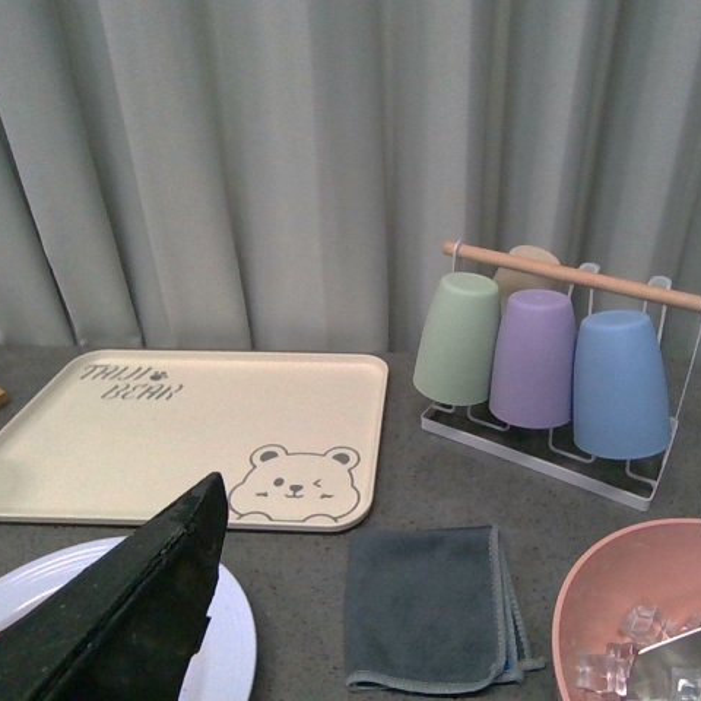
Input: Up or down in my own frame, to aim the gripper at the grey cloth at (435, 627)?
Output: down
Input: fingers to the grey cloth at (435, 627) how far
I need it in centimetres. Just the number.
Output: 34.3
